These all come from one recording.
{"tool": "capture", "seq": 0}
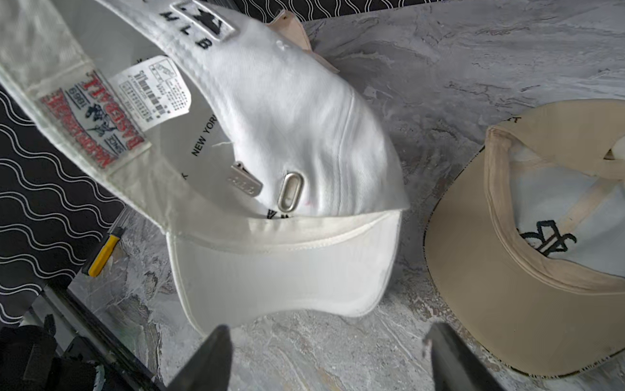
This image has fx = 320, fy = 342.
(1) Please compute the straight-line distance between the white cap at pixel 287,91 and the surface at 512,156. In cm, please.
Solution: Roughly 31.2 cm in a straight line.
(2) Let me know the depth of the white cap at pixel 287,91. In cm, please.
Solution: The white cap at pixel 287,91 sits about 18.3 cm away.
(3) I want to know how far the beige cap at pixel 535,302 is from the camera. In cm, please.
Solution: 29.6 cm, roughly.
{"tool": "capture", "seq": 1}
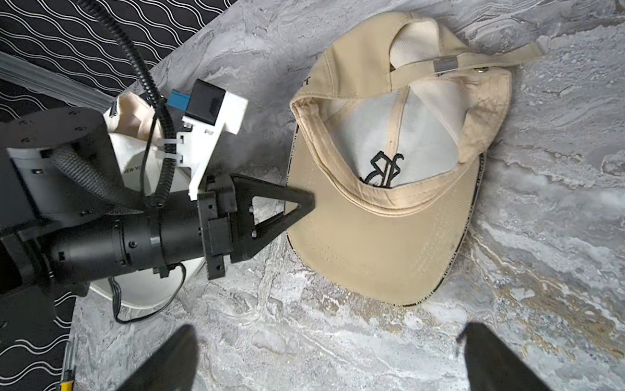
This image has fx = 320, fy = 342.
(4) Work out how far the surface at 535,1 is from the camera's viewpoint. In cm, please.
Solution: I'd estimate 27.2 cm.
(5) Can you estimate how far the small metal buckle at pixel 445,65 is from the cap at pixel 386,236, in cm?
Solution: Approximately 16.0 cm.
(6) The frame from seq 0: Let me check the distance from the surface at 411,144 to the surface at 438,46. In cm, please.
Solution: ~19.5 cm
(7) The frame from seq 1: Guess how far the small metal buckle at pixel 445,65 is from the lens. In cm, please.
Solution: Its depth is about 27.6 cm.
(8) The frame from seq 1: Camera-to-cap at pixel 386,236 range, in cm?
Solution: Around 31.6 cm.
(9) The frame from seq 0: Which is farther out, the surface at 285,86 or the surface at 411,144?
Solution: The surface at 411,144 is further away.
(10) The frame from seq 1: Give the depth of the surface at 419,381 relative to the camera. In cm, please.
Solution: Approximately 28.5 cm.
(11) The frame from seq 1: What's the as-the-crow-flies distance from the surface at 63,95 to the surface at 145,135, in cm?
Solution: Looks like 53.8 cm.
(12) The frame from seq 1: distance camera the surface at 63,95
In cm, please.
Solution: 84.1 cm.
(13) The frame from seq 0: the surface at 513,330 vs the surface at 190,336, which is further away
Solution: The more distant is the surface at 190,336.
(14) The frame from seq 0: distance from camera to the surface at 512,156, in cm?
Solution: 36.5 cm or so.
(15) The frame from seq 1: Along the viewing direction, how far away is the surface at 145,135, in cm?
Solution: 49.4 cm or so.
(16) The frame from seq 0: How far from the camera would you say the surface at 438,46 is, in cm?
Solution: Somewhere near 51.4 cm.
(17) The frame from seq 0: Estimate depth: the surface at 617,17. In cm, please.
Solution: The camera is 38.6 cm from the surface at 617,17.
